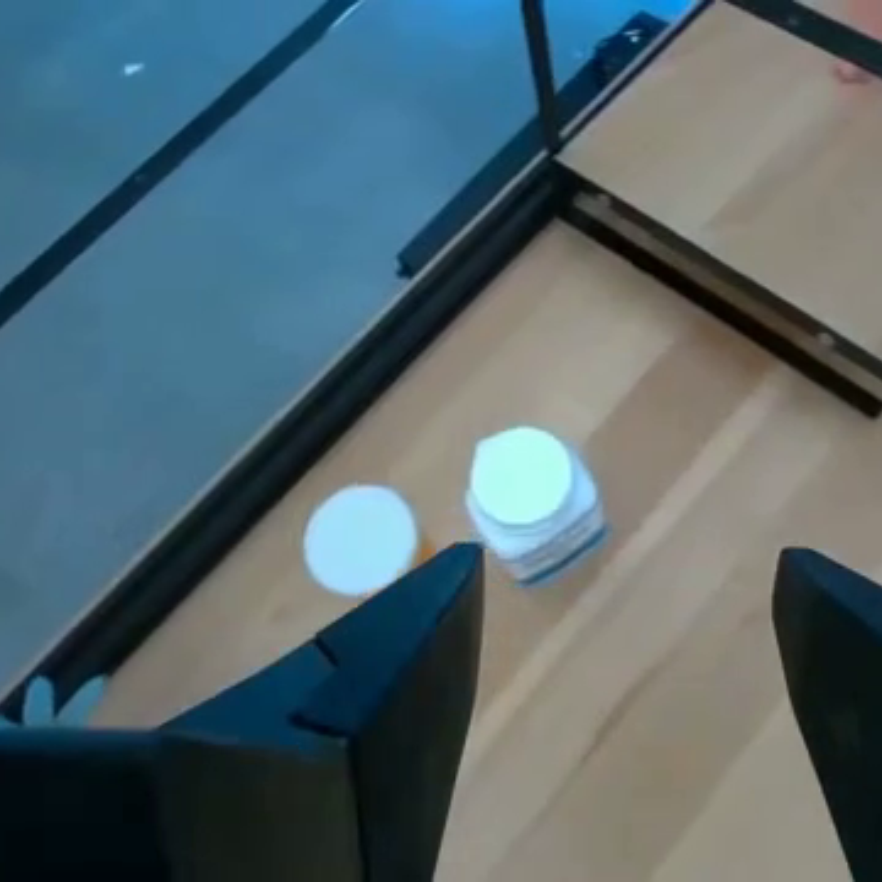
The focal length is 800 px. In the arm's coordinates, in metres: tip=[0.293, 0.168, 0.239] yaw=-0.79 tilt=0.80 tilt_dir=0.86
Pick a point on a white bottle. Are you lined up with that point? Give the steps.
White bottle: at (532, 498)
Spot straight below the gripper: (637, 747)
Gap right in the picture ≈ -0.035 m
Gap up in the picture ≈ 0.080 m
Picture right, in the arm's axes = (cos(yaw), sin(yaw)) = (cos(-0.79), sin(-0.79)) = (0.704, -0.710)
Picture up, in the arm's axes = (-sin(yaw), cos(yaw)) = (0.710, 0.704)
Move = gap right × picture right + gap up × picture up = -0.035 × (0.704, -0.710) + 0.080 × (0.710, 0.704) = (0.032, 0.081) m
Target = tip + move = (0.293, 0.168) + (0.032, 0.081) = (0.325, 0.249) m
Distance to move = √(0.032² + 0.081²) = 0.087 m
Lined up (within 0.02 m)? 0.087 ≥ 0.02, so no
